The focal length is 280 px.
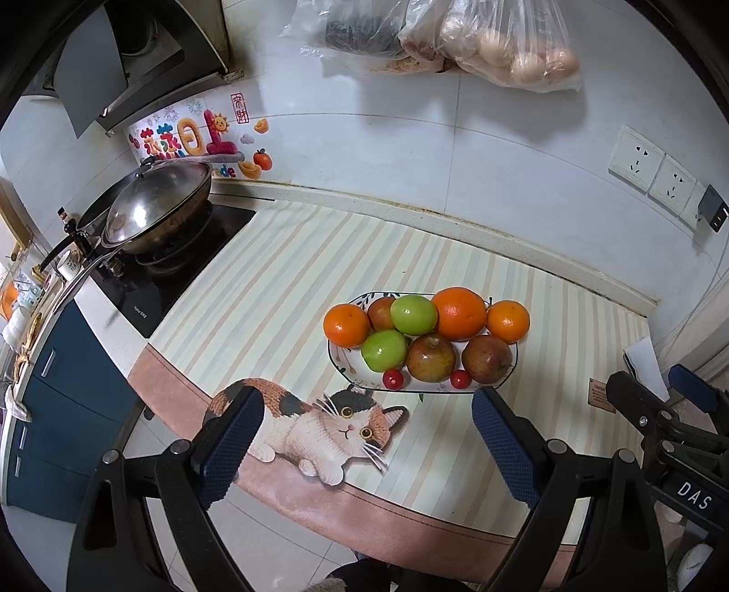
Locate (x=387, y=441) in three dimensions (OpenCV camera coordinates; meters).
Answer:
(0.027, 0.174, 0.337)

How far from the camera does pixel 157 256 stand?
490 millimetres

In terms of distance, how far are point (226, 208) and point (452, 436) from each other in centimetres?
75.0

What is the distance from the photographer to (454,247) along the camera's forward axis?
20.91 inches

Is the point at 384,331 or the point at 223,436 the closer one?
the point at 223,436

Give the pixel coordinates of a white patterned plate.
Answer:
(346, 366)

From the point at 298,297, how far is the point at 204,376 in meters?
0.215

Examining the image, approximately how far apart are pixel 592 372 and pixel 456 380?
10.88 inches

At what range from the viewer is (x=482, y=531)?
0.252m

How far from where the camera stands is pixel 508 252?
0.503 meters

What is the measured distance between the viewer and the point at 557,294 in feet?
1.486

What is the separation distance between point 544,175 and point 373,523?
0.573 m

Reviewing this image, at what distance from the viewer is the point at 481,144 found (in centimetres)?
37.2

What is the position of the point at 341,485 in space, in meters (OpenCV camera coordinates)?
(-0.033, 0.225, 0.305)

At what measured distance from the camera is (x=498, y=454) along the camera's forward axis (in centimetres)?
8.3

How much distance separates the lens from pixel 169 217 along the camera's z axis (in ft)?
1.408

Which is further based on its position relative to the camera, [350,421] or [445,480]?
[350,421]

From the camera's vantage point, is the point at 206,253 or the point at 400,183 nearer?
the point at 400,183
